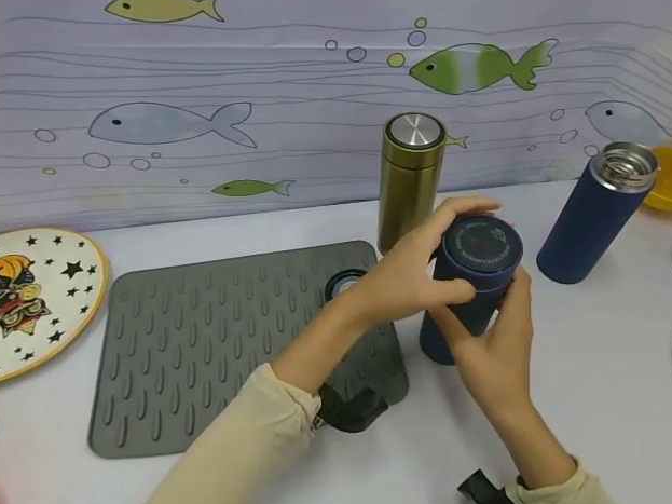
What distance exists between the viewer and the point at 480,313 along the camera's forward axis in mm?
426

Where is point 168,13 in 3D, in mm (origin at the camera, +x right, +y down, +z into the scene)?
(-144, -229, 430)

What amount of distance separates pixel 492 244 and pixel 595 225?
22.1 cm

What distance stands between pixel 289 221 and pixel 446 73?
298mm

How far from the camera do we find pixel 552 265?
606mm

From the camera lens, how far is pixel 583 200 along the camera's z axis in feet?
1.699

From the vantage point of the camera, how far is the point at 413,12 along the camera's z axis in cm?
45.2

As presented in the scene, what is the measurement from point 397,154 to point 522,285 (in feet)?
0.597

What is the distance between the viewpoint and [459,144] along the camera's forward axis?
623 millimetres

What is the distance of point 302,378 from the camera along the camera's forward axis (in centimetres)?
37.8

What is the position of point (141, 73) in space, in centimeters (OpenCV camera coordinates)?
(-18.5, -19.0, 48.2)

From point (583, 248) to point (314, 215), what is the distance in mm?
340

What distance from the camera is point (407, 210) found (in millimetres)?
549

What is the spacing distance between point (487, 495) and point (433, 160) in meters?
0.329

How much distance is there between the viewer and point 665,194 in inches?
26.68

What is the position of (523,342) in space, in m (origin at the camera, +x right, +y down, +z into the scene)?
(0.152, 0.081, 0.410)

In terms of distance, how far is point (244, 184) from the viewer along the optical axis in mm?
652

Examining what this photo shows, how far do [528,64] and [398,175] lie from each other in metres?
0.211
